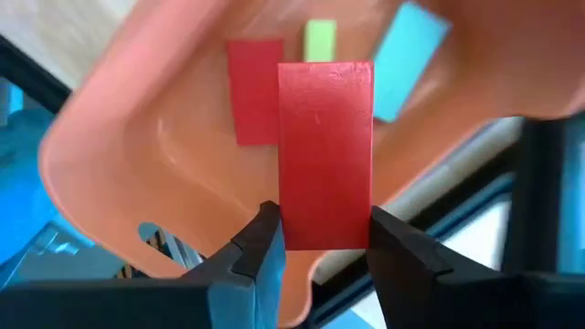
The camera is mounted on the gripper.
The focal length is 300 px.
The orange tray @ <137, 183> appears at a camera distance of 16.8cm.
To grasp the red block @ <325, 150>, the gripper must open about 2.9cm.
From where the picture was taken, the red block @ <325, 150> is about 9.2cm away.
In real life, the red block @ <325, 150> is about 5.8cm long.
